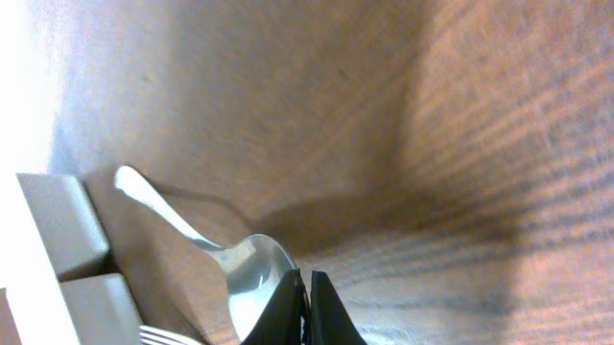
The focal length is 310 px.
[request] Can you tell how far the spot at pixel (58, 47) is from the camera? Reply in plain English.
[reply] The spot at pixel (58, 47) lies at roughly 10.6 inches from the camera.
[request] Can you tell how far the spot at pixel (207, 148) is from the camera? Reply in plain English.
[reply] The spot at pixel (207, 148) lies at roughly 6.0 inches from the camera.
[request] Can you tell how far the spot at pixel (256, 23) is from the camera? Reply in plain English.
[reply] The spot at pixel (256, 23) lies at roughly 4.7 inches from the camera.
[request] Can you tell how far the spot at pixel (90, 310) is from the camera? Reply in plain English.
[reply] The spot at pixel (90, 310) lies at roughly 9.0 inches from the camera.
